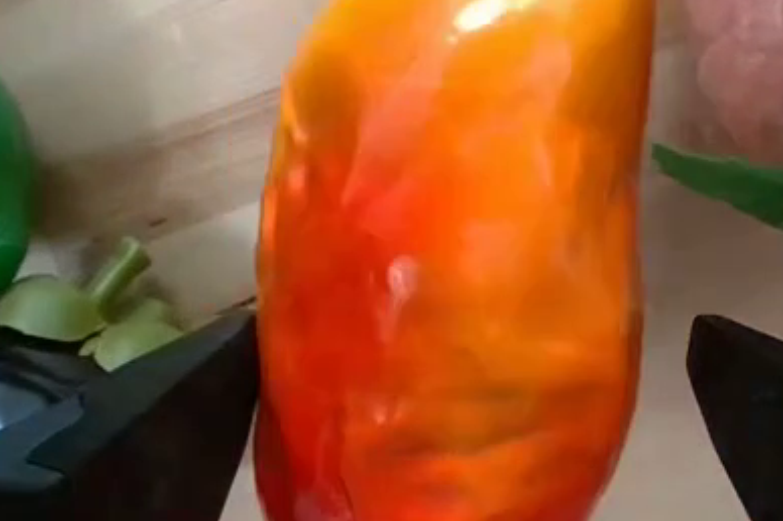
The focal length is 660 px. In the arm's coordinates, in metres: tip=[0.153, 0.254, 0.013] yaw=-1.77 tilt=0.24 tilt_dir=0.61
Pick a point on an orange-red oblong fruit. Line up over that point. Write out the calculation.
Orange-red oblong fruit: pixel (457, 247)
Going straight down, the gripper lands at: (490, 345)
Error right in the image ≈ -0.002 m
Error up in the image ≈ 0.023 m
Image right, in the arm's axes = (cos(yaw), sin(yaw)) = (cos(-1.77), sin(-1.77)) = (-0.198, -0.980)
Image up, in the arm's axes = (-sin(yaw), cos(yaw)) = (0.980, -0.198)
Move = error right × image right + error up × image up = -0.002 × (-0.198, -0.980) + 0.023 × (0.980, -0.198) = (0.023, -0.003) m
Goal = tip + move = (0.153, 0.254) + (0.023, -0.003) = (0.176, 0.251) m
Distance to move = √(0.023² + (-0.003)²) = 0.023 m
Lined up before moving (within 0.02 m)? 0.023 ≥ 0.02, so no
